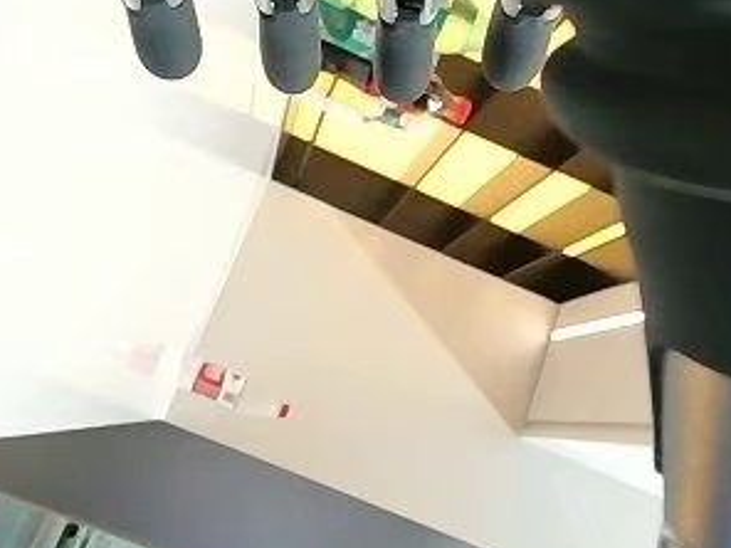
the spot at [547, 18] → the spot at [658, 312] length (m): 0.10
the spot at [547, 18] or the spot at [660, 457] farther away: spot at [547, 18]
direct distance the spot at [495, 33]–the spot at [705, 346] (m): 0.11
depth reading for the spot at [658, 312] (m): 0.08
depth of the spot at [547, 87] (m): 0.08
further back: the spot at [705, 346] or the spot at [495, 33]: spot at [495, 33]
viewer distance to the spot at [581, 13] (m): 0.07
